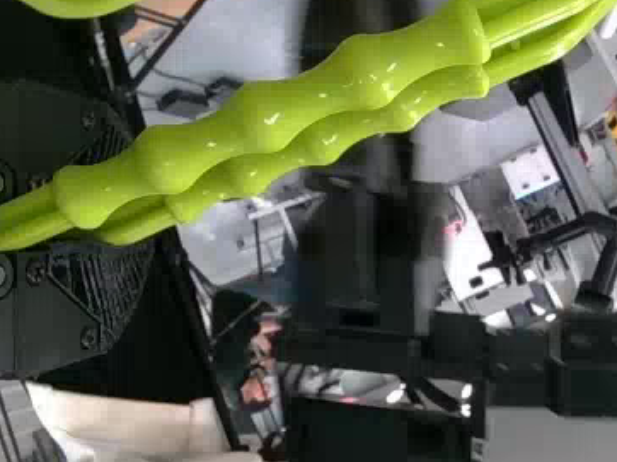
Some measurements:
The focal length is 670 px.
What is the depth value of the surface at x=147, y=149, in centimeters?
13.8
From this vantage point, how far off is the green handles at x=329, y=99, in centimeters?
13.0
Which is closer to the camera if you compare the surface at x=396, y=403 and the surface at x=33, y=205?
surface at x=33, y=205
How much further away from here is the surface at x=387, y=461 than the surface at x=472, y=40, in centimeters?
17.7
